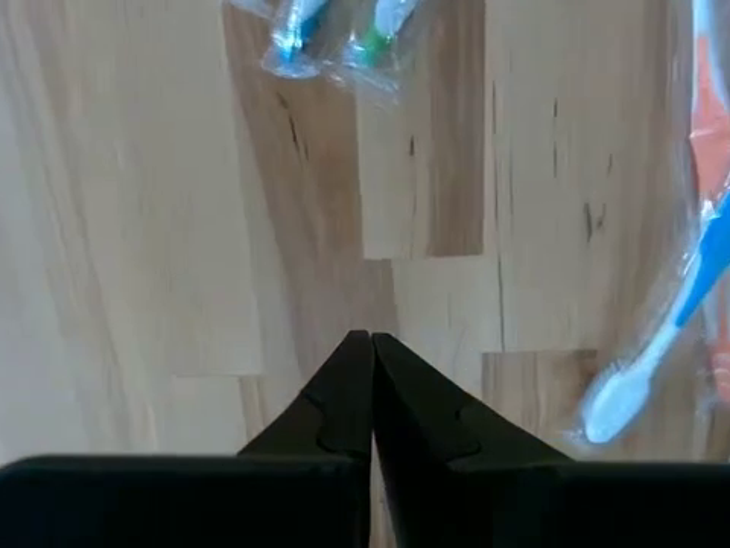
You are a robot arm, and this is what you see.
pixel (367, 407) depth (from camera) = 0.072 m
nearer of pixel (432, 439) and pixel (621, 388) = pixel (432, 439)
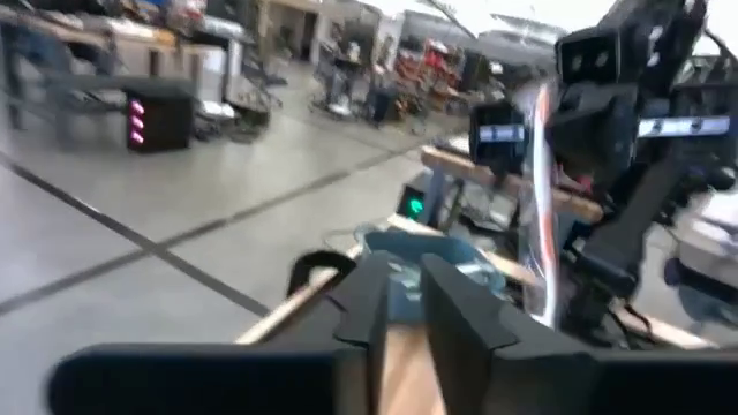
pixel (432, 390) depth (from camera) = 0.435 m
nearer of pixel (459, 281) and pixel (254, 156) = pixel (459, 281)
